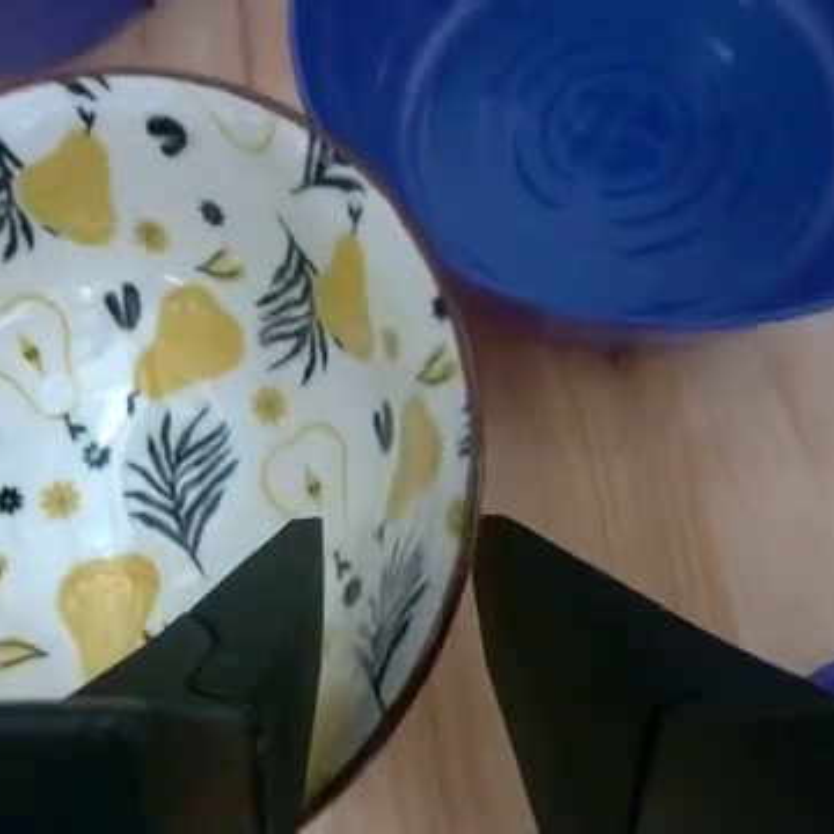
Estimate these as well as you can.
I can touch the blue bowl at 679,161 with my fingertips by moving 2.5 inches to the right, 2.1 inches up and 2.9 inches forward.
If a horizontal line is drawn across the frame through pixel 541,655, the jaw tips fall above it.
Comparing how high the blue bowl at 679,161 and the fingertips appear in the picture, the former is higher.
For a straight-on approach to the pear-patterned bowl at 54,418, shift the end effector 2.6 inches to the left and 0.3 inches up.
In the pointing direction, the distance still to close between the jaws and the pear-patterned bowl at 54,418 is 1.6 inches.
